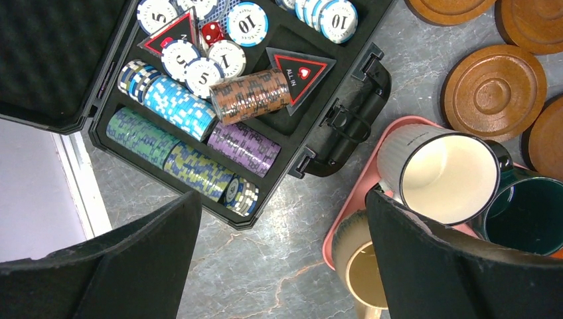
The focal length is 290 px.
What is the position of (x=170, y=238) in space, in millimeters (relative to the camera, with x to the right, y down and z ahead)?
(-43, 30, 108)

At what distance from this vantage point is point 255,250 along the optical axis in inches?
15.38

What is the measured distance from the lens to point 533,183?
29.8 centimetres

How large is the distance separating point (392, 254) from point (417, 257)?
0.86 inches

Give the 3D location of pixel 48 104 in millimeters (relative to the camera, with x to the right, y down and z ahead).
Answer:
(-245, -57, 293)

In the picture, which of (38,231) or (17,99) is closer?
(17,99)

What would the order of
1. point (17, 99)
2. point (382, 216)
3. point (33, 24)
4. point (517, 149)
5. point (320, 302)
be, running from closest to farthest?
point (382, 216), point (33, 24), point (17, 99), point (517, 149), point (320, 302)

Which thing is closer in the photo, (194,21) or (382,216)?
(382,216)

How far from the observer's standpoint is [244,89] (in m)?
0.259

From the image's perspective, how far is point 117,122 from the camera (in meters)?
0.291

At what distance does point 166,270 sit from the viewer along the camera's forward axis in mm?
104

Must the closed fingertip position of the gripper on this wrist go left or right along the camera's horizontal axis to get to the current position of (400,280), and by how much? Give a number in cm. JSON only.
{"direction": "right", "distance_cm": 4.5}

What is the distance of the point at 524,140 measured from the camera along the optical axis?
0.341 metres

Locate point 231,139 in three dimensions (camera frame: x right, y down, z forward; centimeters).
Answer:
(-5.5, -2.1, 28.7)

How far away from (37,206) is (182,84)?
0.888ft

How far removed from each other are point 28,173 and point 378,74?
0.449 m

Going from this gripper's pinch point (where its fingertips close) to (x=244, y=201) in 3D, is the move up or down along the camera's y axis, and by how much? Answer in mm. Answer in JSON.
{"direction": "down", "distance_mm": 25}

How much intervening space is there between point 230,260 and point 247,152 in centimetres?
18.5

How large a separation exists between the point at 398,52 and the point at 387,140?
101 millimetres

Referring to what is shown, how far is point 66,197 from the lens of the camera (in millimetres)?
418

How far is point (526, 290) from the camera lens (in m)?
0.052

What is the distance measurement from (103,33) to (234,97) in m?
0.157

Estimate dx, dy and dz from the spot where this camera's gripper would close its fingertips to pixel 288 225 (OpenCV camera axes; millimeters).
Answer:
(5, 68, 231)

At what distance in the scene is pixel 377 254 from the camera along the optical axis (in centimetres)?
13.1

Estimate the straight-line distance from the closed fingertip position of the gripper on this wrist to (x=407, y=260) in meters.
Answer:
0.068

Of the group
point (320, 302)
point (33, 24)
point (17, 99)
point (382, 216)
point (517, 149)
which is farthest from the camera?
point (320, 302)

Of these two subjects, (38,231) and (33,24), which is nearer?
(33,24)
